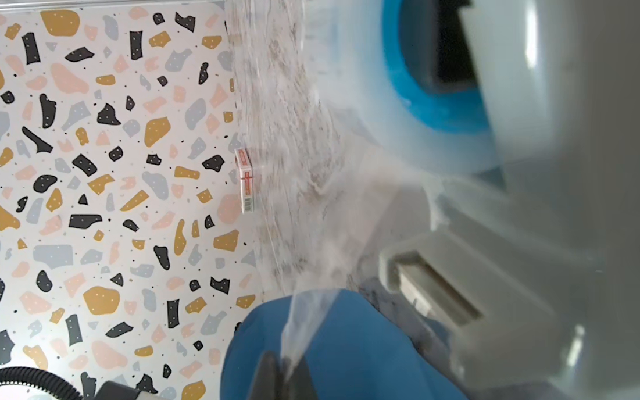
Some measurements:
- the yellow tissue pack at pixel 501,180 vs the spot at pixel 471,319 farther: No yellow tissue pack visible
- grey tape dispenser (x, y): 637,104
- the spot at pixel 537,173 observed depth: 2.6 inches
